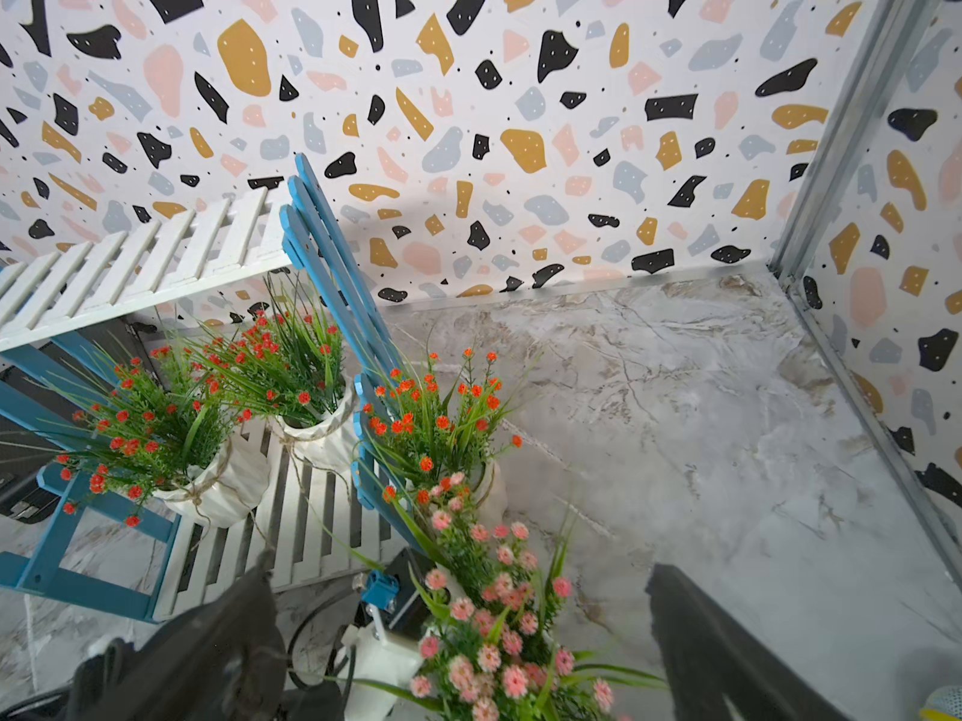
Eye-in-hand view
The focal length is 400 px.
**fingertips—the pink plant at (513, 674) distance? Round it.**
Estimated at 12 centimetres.

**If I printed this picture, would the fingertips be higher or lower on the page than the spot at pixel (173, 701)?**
In the picture, the fingertips appear higher than the spot at pixel (173, 701).

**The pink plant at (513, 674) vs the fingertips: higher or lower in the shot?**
In the shot, the pink plant at (513, 674) appears lower than the fingertips.

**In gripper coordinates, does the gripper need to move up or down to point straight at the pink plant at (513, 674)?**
It's down in the gripper's frame.

